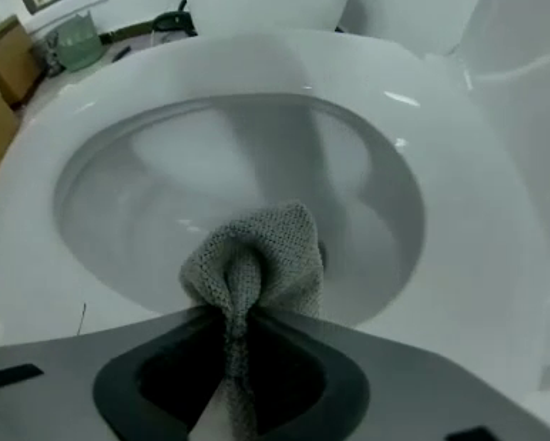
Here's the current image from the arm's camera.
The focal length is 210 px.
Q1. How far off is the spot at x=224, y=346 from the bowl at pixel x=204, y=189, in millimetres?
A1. 255

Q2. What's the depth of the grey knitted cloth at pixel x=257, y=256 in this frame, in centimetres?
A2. 10.6

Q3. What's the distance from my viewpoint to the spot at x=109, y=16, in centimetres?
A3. 87.6

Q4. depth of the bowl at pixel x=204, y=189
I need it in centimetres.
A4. 31.3

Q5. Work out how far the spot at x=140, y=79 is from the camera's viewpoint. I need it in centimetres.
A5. 16.8

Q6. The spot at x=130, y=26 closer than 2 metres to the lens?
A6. Yep

